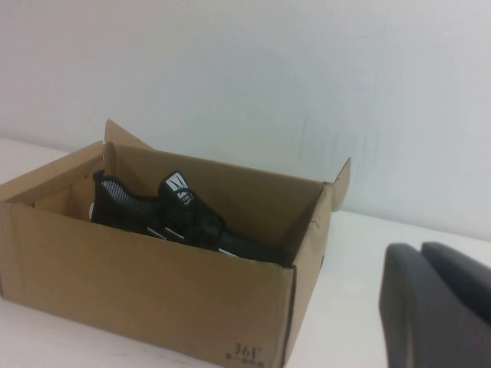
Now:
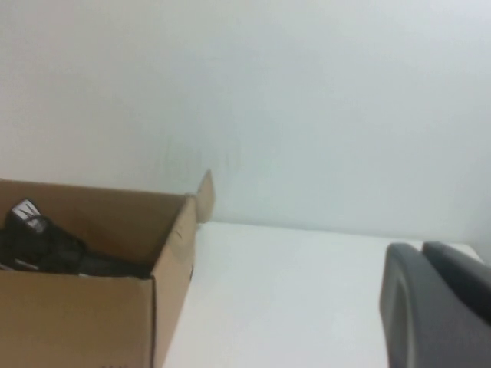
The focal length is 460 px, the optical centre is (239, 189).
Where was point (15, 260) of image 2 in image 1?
[165, 228]
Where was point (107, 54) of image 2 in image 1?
[257, 33]
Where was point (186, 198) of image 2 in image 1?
[324, 186]
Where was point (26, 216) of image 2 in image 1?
[176, 188]
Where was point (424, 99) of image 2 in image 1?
out of view
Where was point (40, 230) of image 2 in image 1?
[187, 202]
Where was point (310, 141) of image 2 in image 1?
[465, 135]
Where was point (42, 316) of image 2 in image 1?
[189, 286]
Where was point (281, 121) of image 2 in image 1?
[434, 111]
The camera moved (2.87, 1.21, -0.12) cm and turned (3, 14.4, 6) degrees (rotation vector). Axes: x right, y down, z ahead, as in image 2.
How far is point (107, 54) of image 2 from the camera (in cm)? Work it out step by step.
Same point in image 1: (257, 33)
Lens distortion: small
With the camera's turn undone = (257, 33) rotated by (-3, -14.4, -6) degrees = (125, 61)
Shift in x = 125 - 107 = 18 px
Pixels from centre = 125 - 239 = -114 px
Depth = (focal length * move right - pixels from centre * move ahead) / shift = (460 * 2.87 - (-114) * (-0.12)) / 18 = (1320.2 - 13.68) / 18 = 1306.52 / 18 = 72.6 cm
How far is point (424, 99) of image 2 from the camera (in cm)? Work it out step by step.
Same point in image 1: out of view, so can't triangulate
Depth by eye: about 71.2 cm
